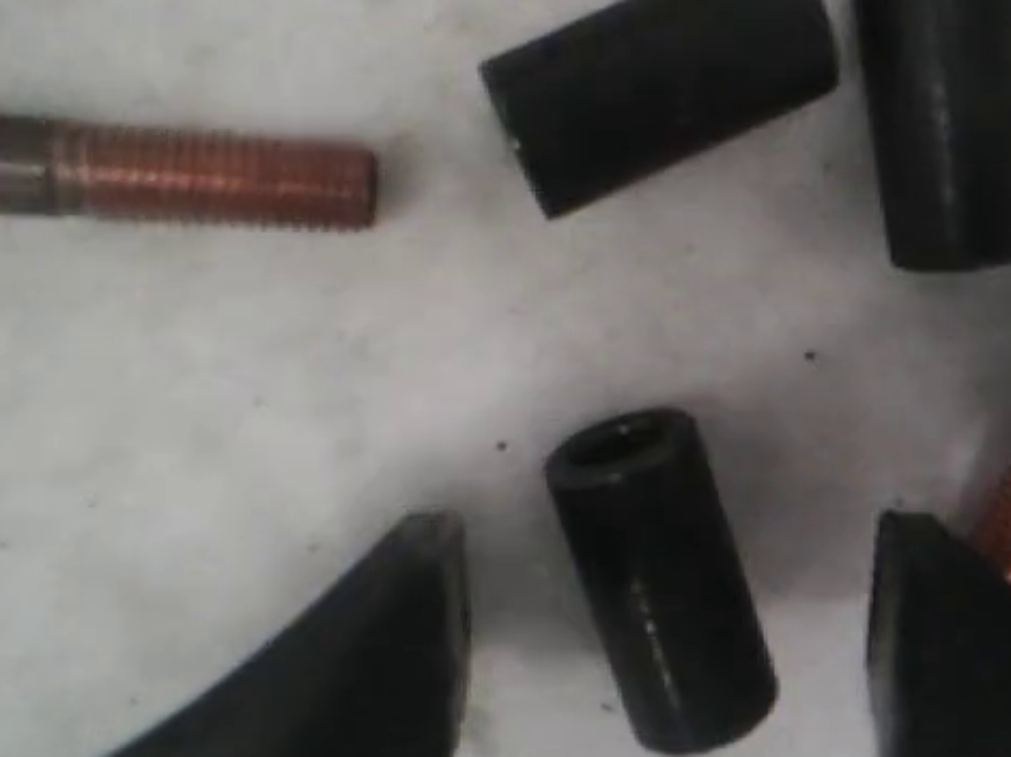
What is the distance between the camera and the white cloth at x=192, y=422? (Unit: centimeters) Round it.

12 cm, roughly.

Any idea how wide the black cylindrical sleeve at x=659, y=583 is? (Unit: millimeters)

18 mm wide.

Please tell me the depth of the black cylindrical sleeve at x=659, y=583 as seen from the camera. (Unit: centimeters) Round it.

Close to 11 cm.

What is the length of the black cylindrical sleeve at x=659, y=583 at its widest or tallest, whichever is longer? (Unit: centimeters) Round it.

Maybe 4 cm.

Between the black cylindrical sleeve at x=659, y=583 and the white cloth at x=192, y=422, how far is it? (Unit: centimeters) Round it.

approx 5 cm

